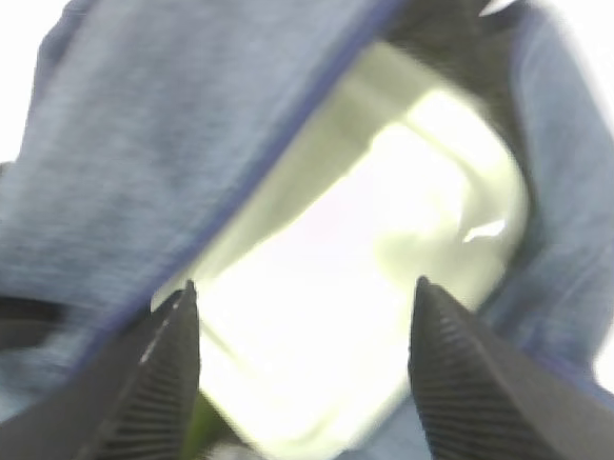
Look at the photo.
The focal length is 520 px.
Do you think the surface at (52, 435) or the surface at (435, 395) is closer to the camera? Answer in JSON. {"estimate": "surface at (52, 435)"}
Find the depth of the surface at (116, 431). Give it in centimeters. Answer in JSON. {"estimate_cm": 7.4}
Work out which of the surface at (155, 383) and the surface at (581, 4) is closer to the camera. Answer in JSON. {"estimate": "surface at (155, 383)"}
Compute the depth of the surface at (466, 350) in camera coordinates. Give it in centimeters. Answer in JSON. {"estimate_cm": 8.9}
